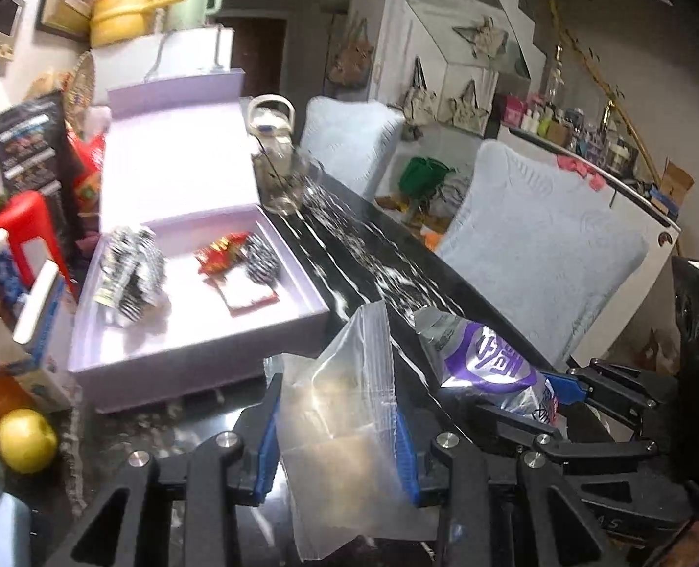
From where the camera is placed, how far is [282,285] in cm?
33.9

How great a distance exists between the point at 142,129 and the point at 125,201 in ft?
0.43

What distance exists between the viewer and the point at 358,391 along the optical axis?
97mm

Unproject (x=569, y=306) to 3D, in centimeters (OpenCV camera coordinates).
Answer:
(43.7, 3.6, 47.8)

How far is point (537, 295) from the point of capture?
0.53m

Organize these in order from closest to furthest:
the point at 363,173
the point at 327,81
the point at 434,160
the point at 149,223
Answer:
the point at 149,223 < the point at 363,173 < the point at 434,160 < the point at 327,81

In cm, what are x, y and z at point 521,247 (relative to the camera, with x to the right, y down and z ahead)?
(36.9, -8.2, 56.5)

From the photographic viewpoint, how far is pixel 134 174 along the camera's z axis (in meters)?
0.32

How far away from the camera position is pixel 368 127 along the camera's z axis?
0.70 meters

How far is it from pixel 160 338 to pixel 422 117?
226.9 centimetres

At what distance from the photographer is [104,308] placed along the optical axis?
0.25m

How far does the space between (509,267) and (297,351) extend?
0.52m

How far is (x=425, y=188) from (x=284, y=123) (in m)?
1.77

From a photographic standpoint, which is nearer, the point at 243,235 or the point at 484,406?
the point at 484,406

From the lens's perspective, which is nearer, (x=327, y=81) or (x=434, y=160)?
(x=434, y=160)

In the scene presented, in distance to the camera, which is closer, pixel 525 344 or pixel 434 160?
pixel 525 344

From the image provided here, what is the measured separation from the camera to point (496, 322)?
0.37m

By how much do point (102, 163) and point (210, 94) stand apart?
0.675ft

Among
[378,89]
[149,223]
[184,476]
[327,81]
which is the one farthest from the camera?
[327,81]

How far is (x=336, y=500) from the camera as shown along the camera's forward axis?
0.09 metres

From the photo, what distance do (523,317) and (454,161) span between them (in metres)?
1.99

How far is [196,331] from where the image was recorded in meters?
0.27

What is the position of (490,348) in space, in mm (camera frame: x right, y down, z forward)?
(81, 36, 156)
